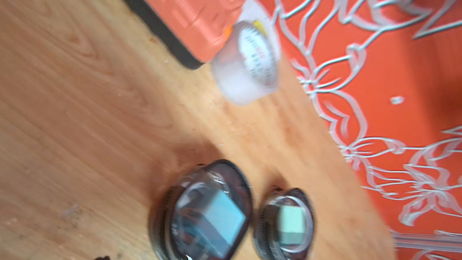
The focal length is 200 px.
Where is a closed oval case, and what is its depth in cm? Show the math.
Position in the image: (160, 230)
Edges: (167, 190), (239, 245)
Apparent size = √((239 − 167)² + (245 − 190)²) = 91 px
True size ≈ 8.3 cm
Depth = focal length × true size / apparent size = 200 × 8.3 / 91 = 18.2 cm
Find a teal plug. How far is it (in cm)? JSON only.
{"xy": [291, 222], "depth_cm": 26.7}
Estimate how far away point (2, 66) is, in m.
0.136
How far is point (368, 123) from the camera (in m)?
0.489
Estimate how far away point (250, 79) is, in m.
0.245
